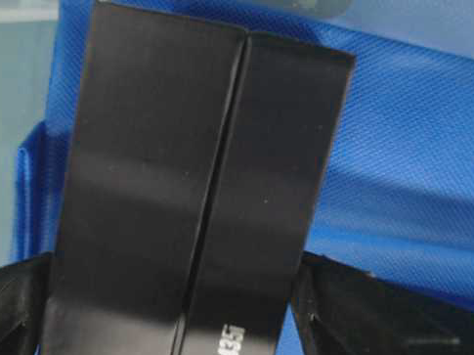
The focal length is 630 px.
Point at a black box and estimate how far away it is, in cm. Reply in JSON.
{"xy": [184, 196], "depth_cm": 13.0}
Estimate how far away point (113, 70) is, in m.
0.126
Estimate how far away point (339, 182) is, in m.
0.212
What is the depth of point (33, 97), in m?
0.209
